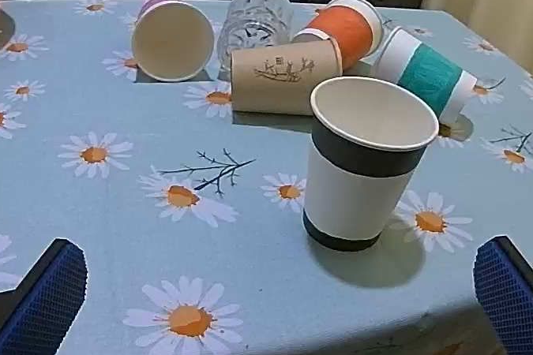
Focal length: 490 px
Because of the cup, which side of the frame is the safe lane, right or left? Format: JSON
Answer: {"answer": "left"}
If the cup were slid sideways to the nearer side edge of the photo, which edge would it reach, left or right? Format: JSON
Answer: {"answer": "right"}
